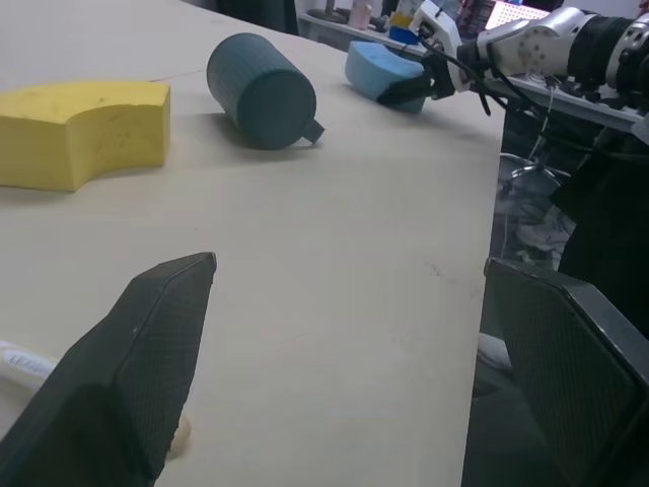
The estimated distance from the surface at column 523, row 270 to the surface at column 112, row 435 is 84 mm.
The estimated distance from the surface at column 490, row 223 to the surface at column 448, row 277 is 113 mm.
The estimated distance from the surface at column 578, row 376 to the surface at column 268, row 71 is 299 mm.
